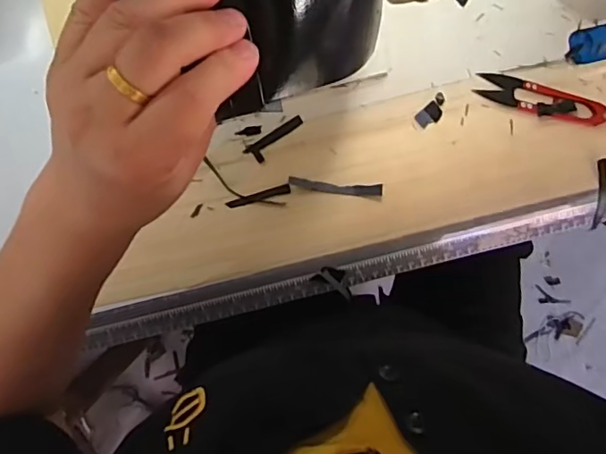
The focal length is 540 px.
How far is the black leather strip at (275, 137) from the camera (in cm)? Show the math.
Edge pixels: (255, 158), (299, 115)
True span ≈ 4.9 cm
Span in pixels = √((299 - 255)² + (158 - 115)²) = 62 px
Depth = focal length · true span / span in pixels = 540 · 4.9 / 62 = 42.7 cm
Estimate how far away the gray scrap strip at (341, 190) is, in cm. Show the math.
Edge pixels: (288, 183), (382, 191)
True span ≈ 7.4 cm
Span in pixels = √((382 - 288)² + (191 - 183)²) = 94 px
Depth = focal length · true span / span in pixels = 540 · 7.4 / 94 = 42.5 cm
